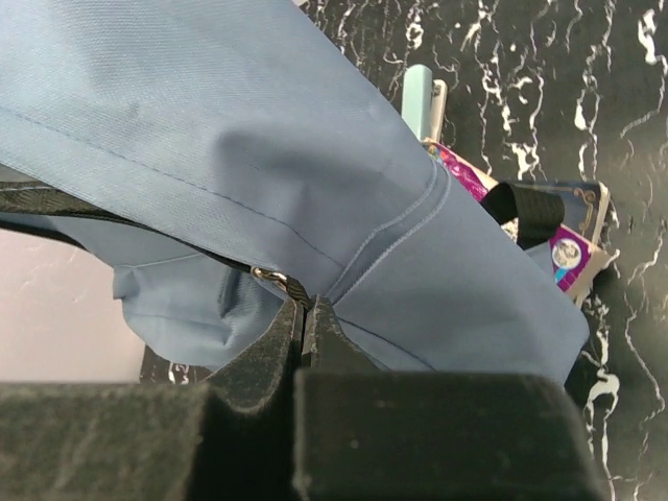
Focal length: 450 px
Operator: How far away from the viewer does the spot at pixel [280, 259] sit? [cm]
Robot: 13.9 centimetres.
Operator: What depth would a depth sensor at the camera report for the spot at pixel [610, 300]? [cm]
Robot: 36.7 centimetres.
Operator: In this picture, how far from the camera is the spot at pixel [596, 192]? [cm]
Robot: 36.9 centimetres.
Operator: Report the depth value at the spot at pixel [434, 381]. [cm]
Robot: 3.3 centimetres.
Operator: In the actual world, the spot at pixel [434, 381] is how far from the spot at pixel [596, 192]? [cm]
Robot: 39.9 centimetres.
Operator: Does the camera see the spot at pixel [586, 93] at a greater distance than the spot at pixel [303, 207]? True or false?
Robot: True.
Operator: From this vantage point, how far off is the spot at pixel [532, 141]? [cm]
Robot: 44.5 centimetres.
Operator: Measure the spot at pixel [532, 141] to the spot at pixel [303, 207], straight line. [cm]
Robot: 37.8 centimetres.
